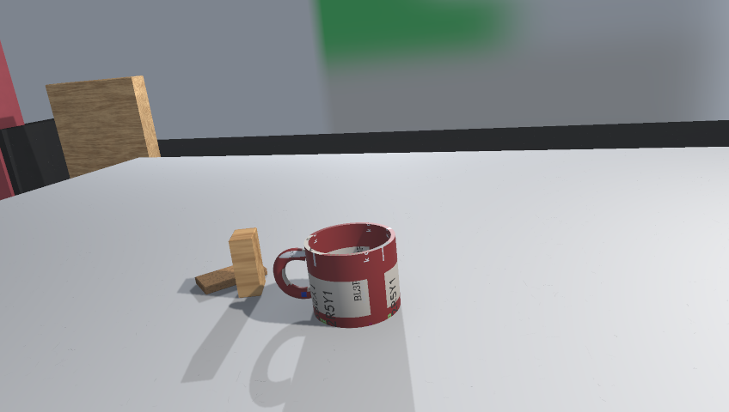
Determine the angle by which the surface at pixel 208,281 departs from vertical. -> 89 degrees.
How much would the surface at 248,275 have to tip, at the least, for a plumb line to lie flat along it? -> 0 degrees.
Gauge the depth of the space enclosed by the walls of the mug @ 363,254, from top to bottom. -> 5.8 cm.
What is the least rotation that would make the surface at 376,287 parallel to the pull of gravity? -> 0 degrees.
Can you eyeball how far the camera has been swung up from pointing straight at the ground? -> 73 degrees.
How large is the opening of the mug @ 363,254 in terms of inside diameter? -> 6.7 cm.
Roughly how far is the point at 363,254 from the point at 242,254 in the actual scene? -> 12.8 cm.
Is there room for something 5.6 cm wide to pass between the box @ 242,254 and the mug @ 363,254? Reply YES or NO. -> NO.
